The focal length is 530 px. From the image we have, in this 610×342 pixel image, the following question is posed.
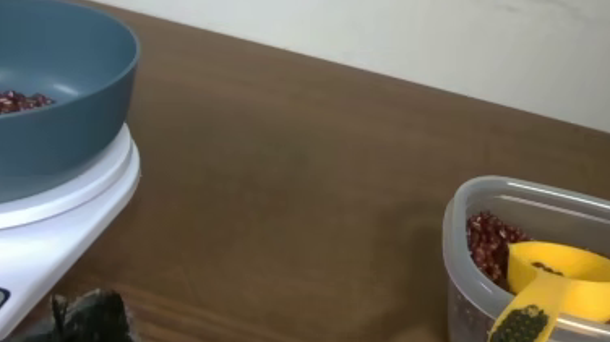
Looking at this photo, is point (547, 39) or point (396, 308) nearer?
point (396, 308)

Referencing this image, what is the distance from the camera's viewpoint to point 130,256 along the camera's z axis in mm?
338

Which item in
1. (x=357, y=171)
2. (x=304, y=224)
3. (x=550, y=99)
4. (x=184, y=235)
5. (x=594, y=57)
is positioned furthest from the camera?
(x=550, y=99)

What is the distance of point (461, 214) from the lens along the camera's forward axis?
11.49 inches

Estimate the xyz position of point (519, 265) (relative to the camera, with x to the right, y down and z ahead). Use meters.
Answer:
(0.121, 0.053, 0.285)

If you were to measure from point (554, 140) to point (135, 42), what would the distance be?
1.417ft

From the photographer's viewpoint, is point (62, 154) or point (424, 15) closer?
point (62, 154)

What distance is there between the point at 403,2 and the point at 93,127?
1.257 feet

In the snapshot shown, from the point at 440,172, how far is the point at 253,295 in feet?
0.706

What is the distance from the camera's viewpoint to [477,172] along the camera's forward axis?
0.470m

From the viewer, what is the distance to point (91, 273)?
325 mm

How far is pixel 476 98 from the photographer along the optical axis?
0.602 meters

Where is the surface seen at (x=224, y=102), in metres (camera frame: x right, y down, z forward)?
(-0.073, -0.065, 0.508)

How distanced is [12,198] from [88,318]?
0.781 feet

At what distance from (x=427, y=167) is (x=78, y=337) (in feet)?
1.329

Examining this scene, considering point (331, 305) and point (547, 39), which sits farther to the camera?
point (547, 39)

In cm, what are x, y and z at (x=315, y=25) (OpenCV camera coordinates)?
(1.4, -17.0, 60.7)

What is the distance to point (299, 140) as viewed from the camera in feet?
1.548

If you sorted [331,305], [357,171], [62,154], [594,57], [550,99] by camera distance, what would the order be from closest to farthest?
[62,154], [331,305], [357,171], [594,57], [550,99]

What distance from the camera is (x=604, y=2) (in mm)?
506

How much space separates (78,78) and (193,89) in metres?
0.144

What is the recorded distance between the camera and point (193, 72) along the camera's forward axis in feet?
1.811

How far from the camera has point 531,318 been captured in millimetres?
216
